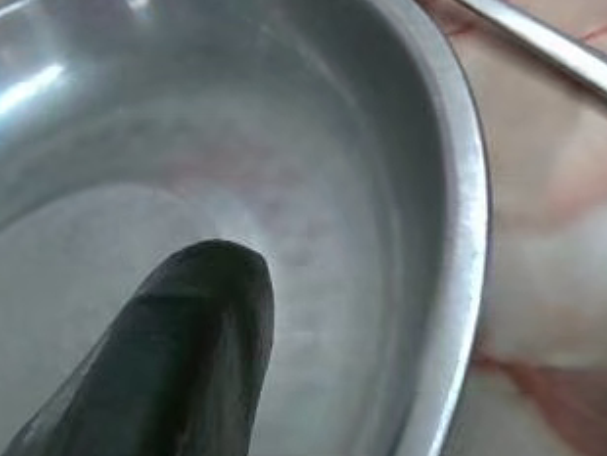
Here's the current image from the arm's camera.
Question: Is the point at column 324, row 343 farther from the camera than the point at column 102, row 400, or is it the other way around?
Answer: Depth comparison of the point at column 324, row 343 and the point at column 102, row 400: the farther is the point at column 324, row 343.

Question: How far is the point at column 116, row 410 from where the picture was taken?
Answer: Looking through the camera, the point at column 116, row 410 is about 6.5 cm away.

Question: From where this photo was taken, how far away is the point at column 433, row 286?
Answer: From where the picture was taken, the point at column 433, row 286 is about 9.7 cm away.

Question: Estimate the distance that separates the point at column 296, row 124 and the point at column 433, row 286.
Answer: The distance separating the point at column 296, row 124 and the point at column 433, row 286 is roughly 7.3 cm.

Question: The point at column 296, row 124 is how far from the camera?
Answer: The distance between the camera and the point at column 296, row 124 comes out to 16.1 cm.

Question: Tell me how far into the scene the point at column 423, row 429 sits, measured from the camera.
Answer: The camera sees the point at column 423, row 429 at a depth of 8.6 cm.

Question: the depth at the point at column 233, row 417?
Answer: The point at column 233, row 417 appears at a camera distance of 8.0 cm.

